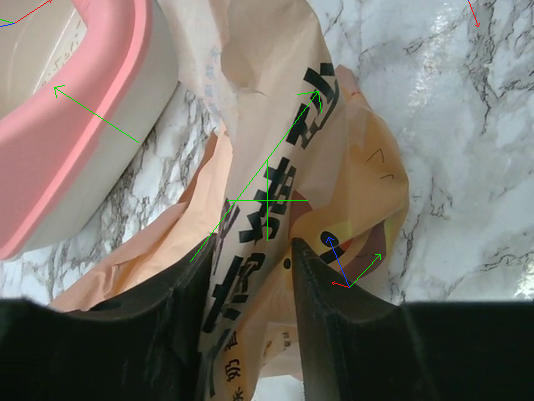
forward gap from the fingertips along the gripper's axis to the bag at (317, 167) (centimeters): 1.3
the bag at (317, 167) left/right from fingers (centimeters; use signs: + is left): -2.5
